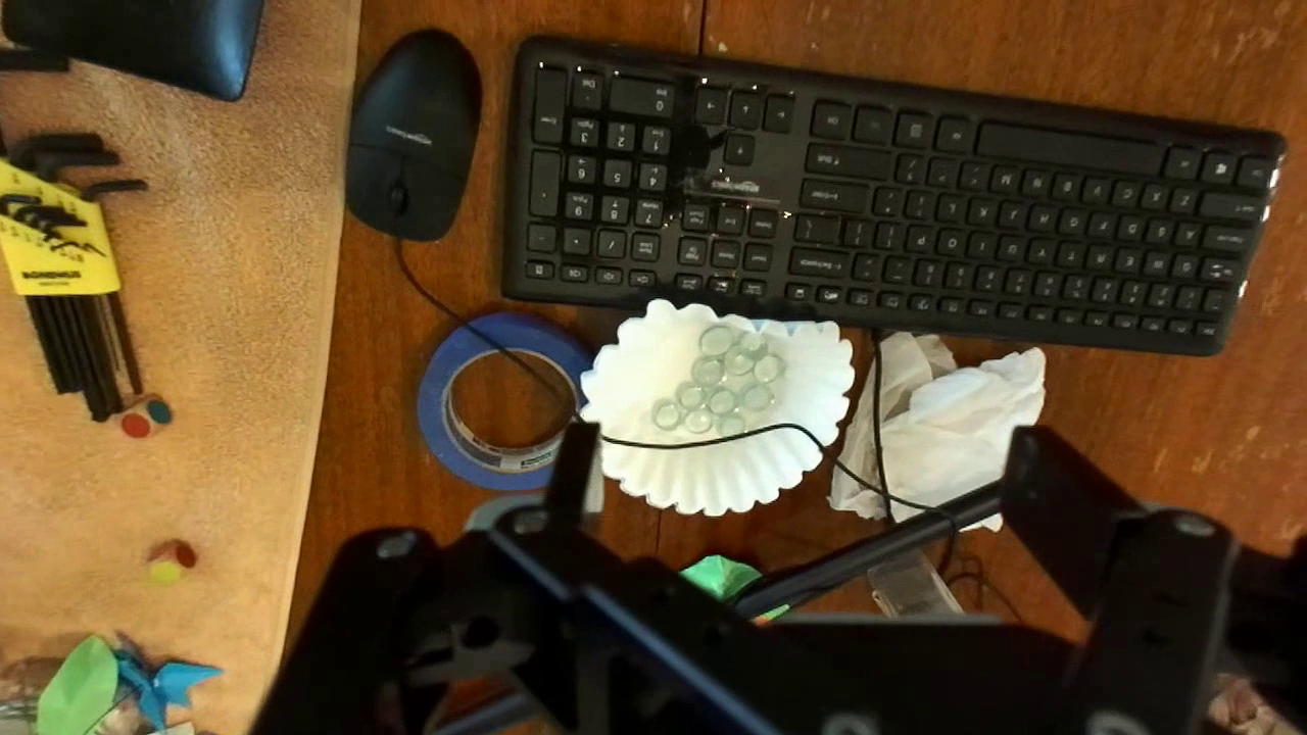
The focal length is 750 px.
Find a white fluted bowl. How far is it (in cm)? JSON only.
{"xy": [720, 474], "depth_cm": 47.3}
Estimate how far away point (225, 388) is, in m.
0.437
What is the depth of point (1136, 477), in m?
0.535
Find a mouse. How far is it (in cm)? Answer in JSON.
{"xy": [414, 134], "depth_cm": 37.1}
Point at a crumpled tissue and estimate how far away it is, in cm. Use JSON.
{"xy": [945, 429], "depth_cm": 48.3}
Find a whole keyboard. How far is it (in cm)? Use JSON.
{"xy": [980, 208], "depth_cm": 42.8}
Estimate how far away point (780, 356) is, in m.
0.465
